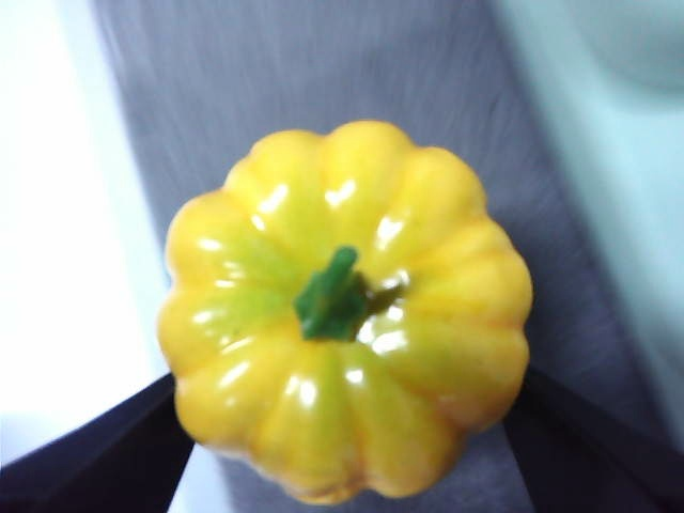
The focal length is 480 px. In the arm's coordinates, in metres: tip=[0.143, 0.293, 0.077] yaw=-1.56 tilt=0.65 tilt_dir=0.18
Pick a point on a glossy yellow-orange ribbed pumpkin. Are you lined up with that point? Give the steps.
Glossy yellow-orange ribbed pumpkin: at (344, 310)
Going straight down, the gripper lands at: (354, 370)
Error right in the picture: about 0.003 m
Error up in the picture: about 0.009 m
Picture right, in the arm's axes = (cos(yaw), sin(yaw)) = (cos(-1.56), sin(-1.56)) = (0.011, -1.000)
Picture up, in the arm's axes = (-sin(yaw), cos(yaw)) = (1.000, 0.011)
Move = error right * picture right + error up * picture up = 0.003 * (0.011, -1.000) + 0.009 * (1.000, 0.011) = (0.009, -0.003) m
Goal = tip + move = (0.143, 0.293) + (0.009, -0.003) = (0.152, 0.290) m
Length of the move = sqrt(0.009^2 + (-0.003)^2) = 0.009 m
Lined up (within 0.02 m)? 0.009 < 0.02, so yes
